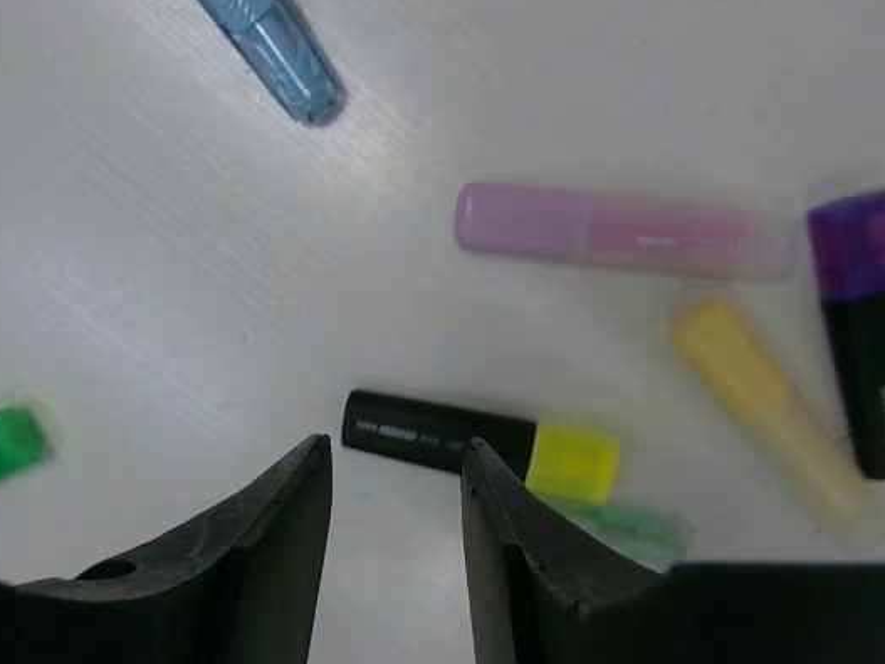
The distance from the camera to the blue pen at (x=246, y=0) is 0.22 m.
For the yellow highlighter at (x=719, y=345), the width is 0.02 m.
